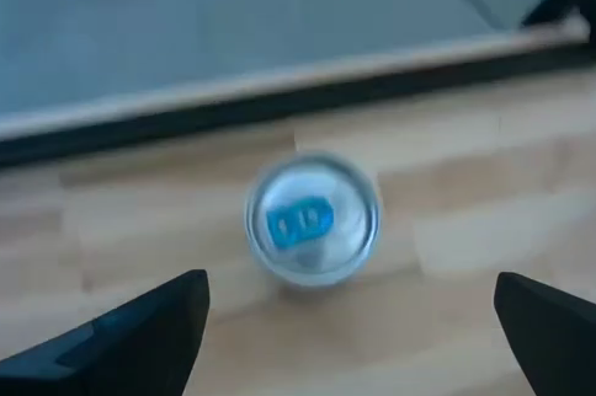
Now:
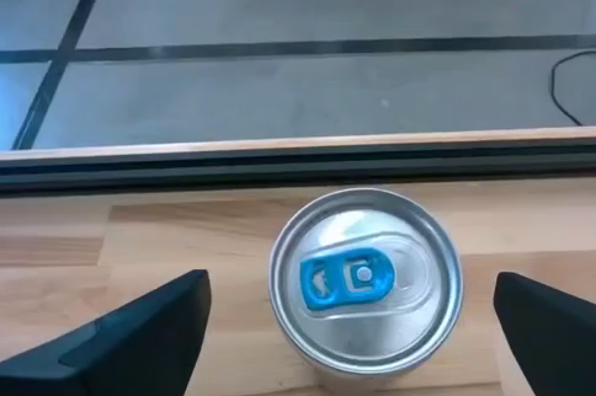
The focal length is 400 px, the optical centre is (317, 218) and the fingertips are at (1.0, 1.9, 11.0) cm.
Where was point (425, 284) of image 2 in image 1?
[355, 215]
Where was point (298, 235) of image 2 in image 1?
[261, 198]
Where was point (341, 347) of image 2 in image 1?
[304, 268]
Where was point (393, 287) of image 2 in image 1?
[333, 221]
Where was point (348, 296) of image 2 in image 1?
[304, 234]
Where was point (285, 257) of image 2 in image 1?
[254, 217]
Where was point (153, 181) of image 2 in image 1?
[93, 146]
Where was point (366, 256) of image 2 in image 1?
[312, 204]
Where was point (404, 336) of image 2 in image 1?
[345, 252]
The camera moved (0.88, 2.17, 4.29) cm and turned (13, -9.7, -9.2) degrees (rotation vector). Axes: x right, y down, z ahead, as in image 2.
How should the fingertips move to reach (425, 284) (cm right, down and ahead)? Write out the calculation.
Same point in image 1: (355, 215)
Lens distortion: small
With the camera's turn undone = (355, 215) rotated by (-13, 9.7, 9.2) degrees = (420, 321)
Shift in y = 321 - 284 = 37 px
Pixels from centre = 321 - 218 = 103 px
Depth = (focal length * move down - pixels from centre * move ahead) / shift = (400 * 2.17 - 103 * 4.29) / 37 = (868 - 441.87) / 37 = 426.13 / 37 = 11.5 cm
Right of the camera = (x - centre x) * depth / focal length = (425 - 317) * 11.5 / 400 = 3.1 cm
Down from the camera = (y - centre y) * depth / focal length = (284 - 218) * 11.5 / 400 = 1.9 cm
From the fingertips = (right, down, depth) - fingertips = (3.1, 1.9, 11.5) - (1.0, 1.9, 11.0) = (2.1, 0.0, 0.5) cm
Between the fingers? maybe
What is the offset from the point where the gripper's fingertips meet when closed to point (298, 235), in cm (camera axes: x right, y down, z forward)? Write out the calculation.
Same point in image 1: (261, 198)
Lens distortion: small
With the camera's turn undone = (261, 198) rotated by (-13, 9.7, 9.2) degrees = (325, 286)
Shift in y = 286 - 235 = 51 px
Pixels from centre = 286 - 218 = 68 px
Depth = (focal length * move down - pixels from centre * move ahead) / shift = (400 * 2.17 - 68 * 4.29) / 51 = (868 - 291.72) / 51 = 576.28 / 51 = 11.3 cm
Right of the camera = (x - centre x) * depth / focal length = (298 - 317) * 11.3 / 400 = -0.5 cm
Down from the camera = (y - centre y) * depth / focal length = (235 - 218) * 11.3 / 400 = 0.5 cm
From the fingertips = (right, down, depth) - fingertips = (-0.5, 0.5, 11.3) - (1.0, 1.9, 11.0) = (-1.5, -1.4, 0.3) cm
Between the fingers? maybe
